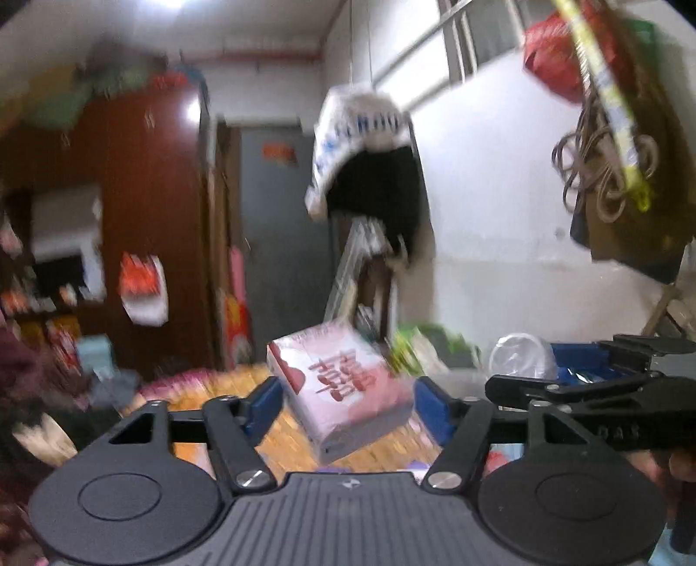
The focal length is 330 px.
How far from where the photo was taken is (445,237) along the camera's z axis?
1232mm

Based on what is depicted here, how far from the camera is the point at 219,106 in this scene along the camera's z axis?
237.3 cm

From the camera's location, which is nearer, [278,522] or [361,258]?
[278,522]

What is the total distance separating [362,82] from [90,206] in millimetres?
2449

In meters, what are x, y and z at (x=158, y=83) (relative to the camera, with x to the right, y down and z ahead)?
(-1.452, -1.728, 1.706)

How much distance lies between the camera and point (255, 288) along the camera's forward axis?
2.58 meters

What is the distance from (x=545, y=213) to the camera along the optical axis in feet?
2.44

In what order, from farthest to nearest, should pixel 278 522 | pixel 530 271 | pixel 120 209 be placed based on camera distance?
1. pixel 120 209
2. pixel 530 271
3. pixel 278 522

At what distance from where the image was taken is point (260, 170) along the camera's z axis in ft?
7.94

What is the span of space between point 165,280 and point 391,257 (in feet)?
5.28

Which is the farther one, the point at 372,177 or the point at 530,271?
the point at 372,177

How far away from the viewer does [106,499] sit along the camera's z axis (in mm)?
44

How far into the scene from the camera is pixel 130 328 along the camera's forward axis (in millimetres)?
2006

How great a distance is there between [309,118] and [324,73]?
498 mm

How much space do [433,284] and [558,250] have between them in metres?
0.66

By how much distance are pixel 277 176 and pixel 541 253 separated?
7.334 ft

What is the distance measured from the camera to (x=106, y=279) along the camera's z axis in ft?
6.22

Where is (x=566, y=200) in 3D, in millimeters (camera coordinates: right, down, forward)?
(420, -210, 494)

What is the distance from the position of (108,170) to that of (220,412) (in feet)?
8.57

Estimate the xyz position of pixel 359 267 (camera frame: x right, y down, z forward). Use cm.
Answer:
(7.1, -24.3, 188.4)

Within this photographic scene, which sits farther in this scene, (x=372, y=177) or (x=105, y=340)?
(x=105, y=340)

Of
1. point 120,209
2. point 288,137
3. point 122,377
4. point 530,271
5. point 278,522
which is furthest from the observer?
point 288,137

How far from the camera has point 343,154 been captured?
114.6 cm
